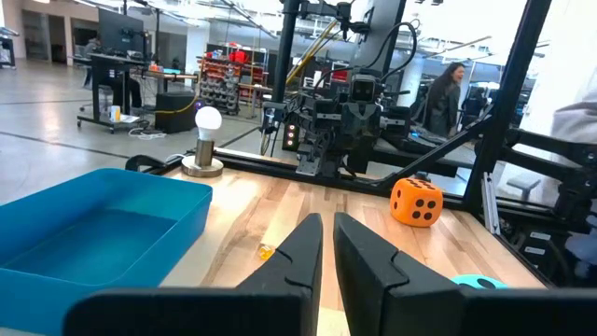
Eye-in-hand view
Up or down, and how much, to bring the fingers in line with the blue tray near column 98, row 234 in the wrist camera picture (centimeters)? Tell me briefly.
Jog 16.7 cm down.

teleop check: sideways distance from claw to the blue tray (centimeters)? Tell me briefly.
From here, 28.9 cm to the left.

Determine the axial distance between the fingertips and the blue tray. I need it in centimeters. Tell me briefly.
25.8 cm ahead.

